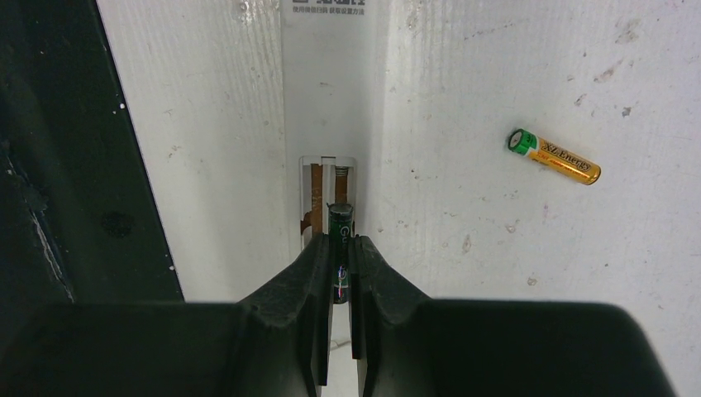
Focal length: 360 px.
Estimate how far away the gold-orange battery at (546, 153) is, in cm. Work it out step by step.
Physical span ≈ 4.4 cm
Endpoints: (510, 136), (597, 178)
Span in the image = √((597 - 510)² + (178 - 136)²) = 97 px
Depth = focal length × physical span / span in the image = 360 × 4.4 / 97 = 16.3 cm
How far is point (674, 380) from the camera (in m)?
0.22
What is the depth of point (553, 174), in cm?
16.9
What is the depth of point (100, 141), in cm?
16.7
